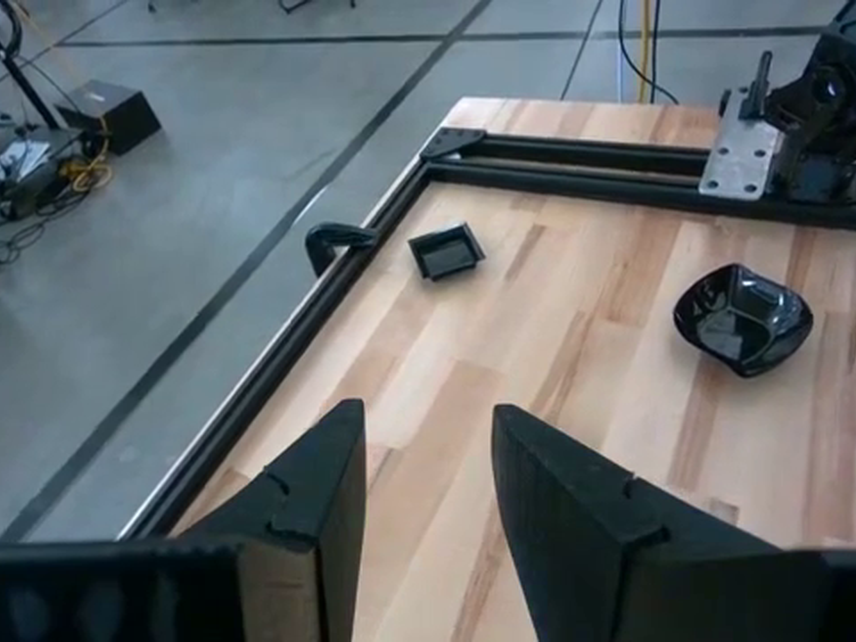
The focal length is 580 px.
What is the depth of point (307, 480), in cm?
7.3
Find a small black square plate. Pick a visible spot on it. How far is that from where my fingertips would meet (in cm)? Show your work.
Where the fingertips would meet: pixel (434, 427), depth ≈ 11.0 cm
Small black square plate: pixel (444, 250), depth ≈ 57.0 cm
Forward = object depth − fingertip depth = 57.0 − 11.0 = 46.0 cm
Right of the fingertips ≈ 5.3 cm
Down from the fingertips ≈ -9.4 cm
Straight-line distance = √(forward² + right² + down²) = √(46.0² + 5.3² + (-9.4)²) = 47.2 cm
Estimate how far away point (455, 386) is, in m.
0.475
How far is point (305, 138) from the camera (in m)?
2.664
